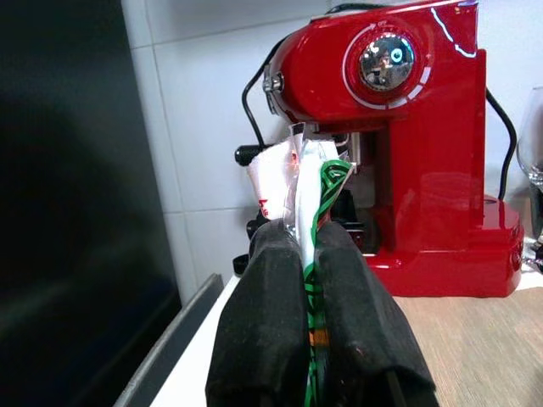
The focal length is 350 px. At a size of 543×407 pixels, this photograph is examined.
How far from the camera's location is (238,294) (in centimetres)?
6.6

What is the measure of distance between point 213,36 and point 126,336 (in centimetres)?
46.2

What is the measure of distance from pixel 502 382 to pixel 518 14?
1.509 ft

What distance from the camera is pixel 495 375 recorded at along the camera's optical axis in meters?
0.243

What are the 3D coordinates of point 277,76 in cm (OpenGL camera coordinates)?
(0.4, 13.2, -35.9)

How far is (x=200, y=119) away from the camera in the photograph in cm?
58.2

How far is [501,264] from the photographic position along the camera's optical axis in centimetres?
33.5

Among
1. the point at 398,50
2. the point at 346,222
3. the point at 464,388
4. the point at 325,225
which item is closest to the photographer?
the point at 325,225

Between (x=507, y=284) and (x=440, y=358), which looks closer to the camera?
(x=440, y=358)

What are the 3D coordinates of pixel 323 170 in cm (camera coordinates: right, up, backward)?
(1.3, 0.9, -8.8)

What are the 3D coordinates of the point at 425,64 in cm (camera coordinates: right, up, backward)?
(13.5, 12.4, -30.5)

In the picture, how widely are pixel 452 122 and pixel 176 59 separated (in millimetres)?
438

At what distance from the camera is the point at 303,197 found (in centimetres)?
8.8

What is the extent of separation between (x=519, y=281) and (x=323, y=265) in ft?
1.275

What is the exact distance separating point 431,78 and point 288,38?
0.146 meters

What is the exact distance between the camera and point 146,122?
592 mm

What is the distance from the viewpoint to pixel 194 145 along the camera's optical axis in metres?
0.596

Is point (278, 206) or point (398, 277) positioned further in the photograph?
point (398, 277)

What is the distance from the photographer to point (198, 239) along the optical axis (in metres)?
0.643

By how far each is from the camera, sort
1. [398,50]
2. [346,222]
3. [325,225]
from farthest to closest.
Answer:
[346,222] > [398,50] > [325,225]

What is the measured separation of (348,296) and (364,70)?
0.950 feet

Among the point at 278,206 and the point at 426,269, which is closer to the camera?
the point at 278,206

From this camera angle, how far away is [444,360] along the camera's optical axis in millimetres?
262
